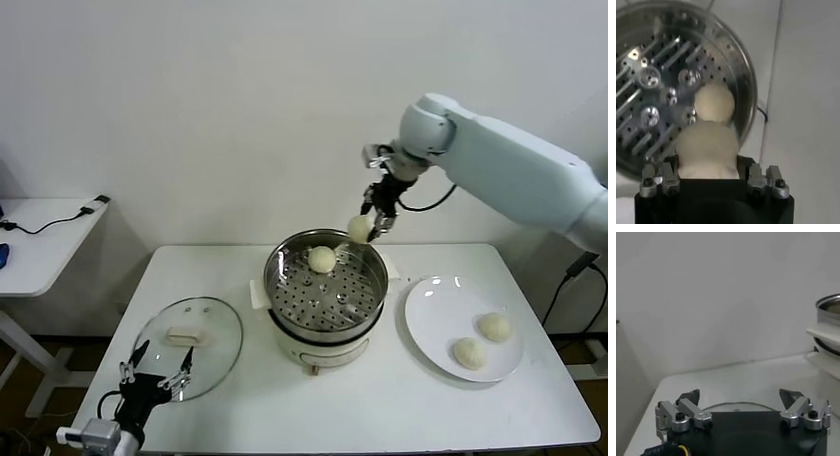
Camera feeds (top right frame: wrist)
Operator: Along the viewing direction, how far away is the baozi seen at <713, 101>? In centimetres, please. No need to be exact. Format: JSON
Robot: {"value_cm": 35}
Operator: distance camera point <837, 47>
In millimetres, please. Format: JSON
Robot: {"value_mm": 711}
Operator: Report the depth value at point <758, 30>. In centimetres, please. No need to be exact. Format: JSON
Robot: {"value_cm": 63}
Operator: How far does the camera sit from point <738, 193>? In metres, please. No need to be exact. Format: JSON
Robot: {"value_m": 0.15}
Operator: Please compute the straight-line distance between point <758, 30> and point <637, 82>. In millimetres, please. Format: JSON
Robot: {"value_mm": 423}
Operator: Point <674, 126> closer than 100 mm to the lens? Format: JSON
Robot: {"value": false}
